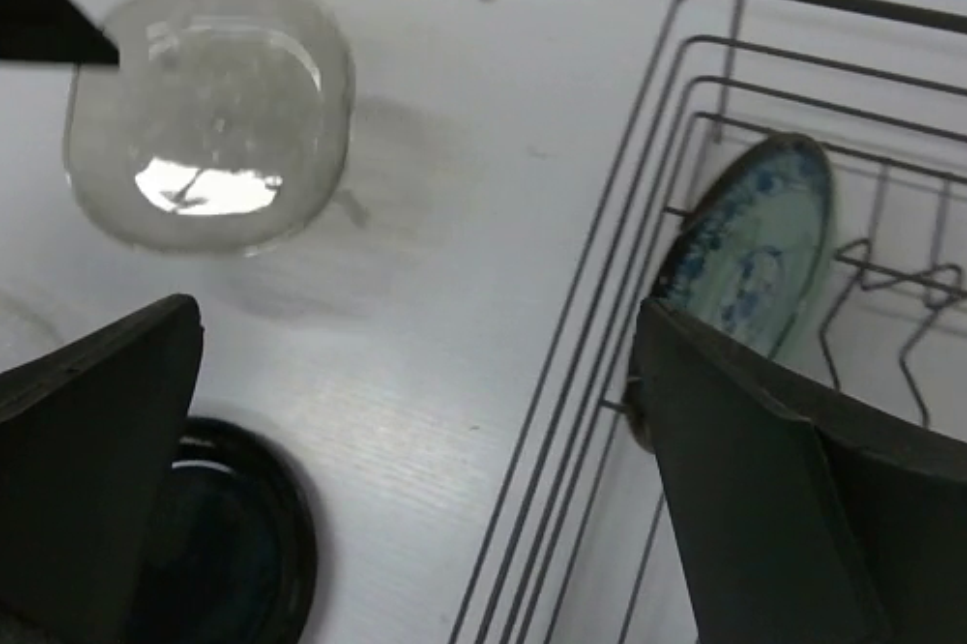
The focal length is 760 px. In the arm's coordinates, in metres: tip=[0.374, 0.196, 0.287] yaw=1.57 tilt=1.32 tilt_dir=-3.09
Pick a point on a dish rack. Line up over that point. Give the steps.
Dish rack: at (923, 101)
Spot straight below the gripper: (534, 474)
Gap right in the picture ≈ 0.228 m
Gap up in the picture ≈ 0.196 m
Picture right, in the arm's axes = (cos(yaw), sin(yaw)) = (cos(1.57), sin(1.57)) = (0.001, 1.000)
Picture up, in the arm's axes = (-sin(yaw), cos(yaw)) = (-1.000, 0.001)
Move = gap right · picture right + gap up · picture up = 0.228 · (0.001, 1.000) + 0.196 · (-1.000, 0.001) = (-0.196, 0.228) m
Goal = tip + move = (0.374, 0.196) + (-0.196, 0.228) = (0.178, 0.424) m
Distance to move = √((-0.196)² + 0.228²) = 0.301 m
Lined up before moving (within 0.02 m)? 0.301 ≥ 0.02, so no
